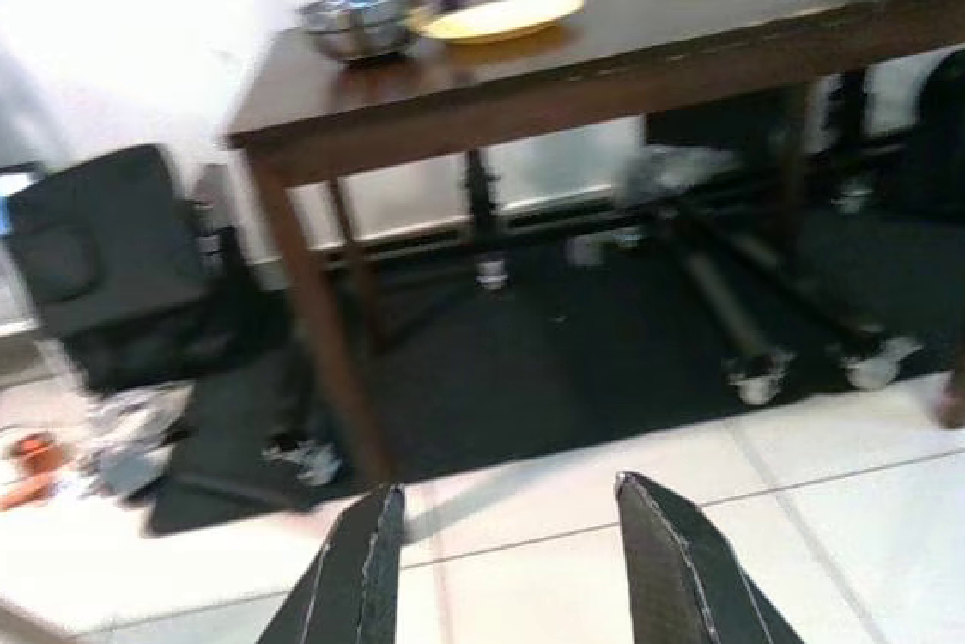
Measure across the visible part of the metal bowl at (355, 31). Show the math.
True size ≈ 12.6 cm
Edge pixels: (304, 31), (412, 31)
Size in the image = 412 - 304 = 108 px
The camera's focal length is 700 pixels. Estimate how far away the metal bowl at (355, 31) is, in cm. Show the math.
Distance = focal length · true size / size in the image = 700 · 12.6 / 108 = 81.7 cm
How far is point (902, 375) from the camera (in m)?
1.141
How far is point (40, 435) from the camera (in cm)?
133.5
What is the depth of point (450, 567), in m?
0.993
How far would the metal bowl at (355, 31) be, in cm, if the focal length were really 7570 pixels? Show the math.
Distance = focal length · true size / size in the image = 7570 · 12.6 / 108 = 883.2 cm
